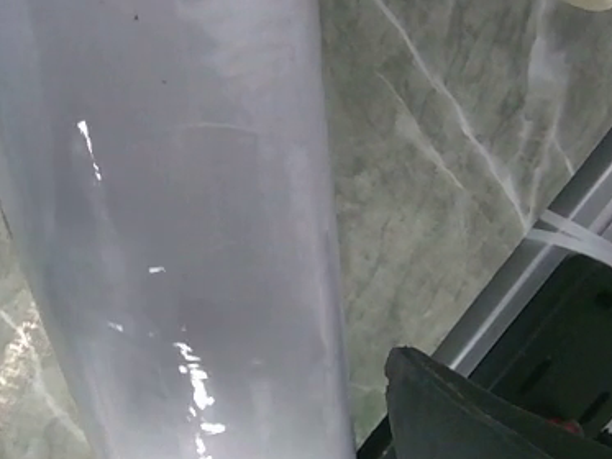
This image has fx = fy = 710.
Operator: Work out how far pixel 470,333 is from pixel 168,364. Answer in cm. Tell me briefly.
Robot: Somewhere around 14.8 centimeters.
Operator: Could you check which is nearer to the camera, pixel 468,179 or pixel 458,420? Answer in a sentence.
Robot: The nearer one is pixel 458,420.
Operator: distance from camera to pixel 117,345, in cm? Tell me briefly.
Robot: 12.4 centimeters, roughly.
Operator: I need the actual distance from pixel 235,415 to pixel 458,420, not the on-screen one. Answer in cm. Tell me briefly.
Robot: approx 4.9 centimeters
